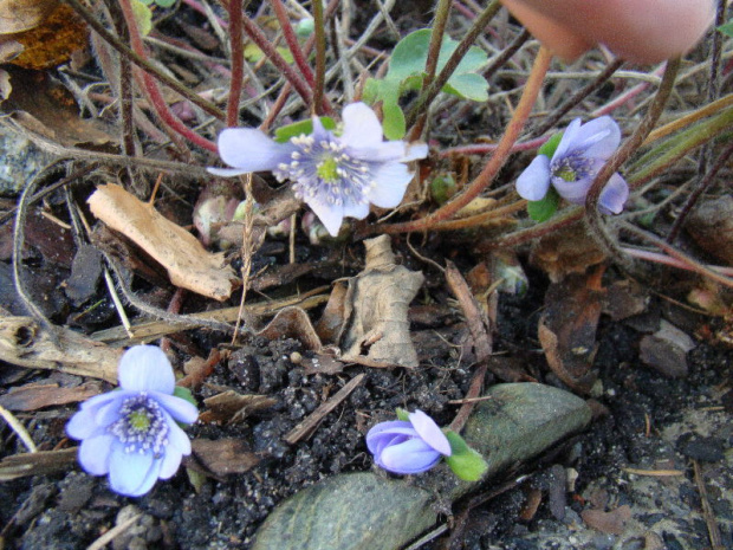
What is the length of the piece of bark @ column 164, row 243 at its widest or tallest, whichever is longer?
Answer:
1.0in
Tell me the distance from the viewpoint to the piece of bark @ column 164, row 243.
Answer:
5.4in
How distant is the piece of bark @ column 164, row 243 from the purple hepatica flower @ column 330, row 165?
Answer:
1.3in
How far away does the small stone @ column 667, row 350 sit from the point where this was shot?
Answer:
6.0in
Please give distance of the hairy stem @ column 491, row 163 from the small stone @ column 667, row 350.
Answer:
2.1in
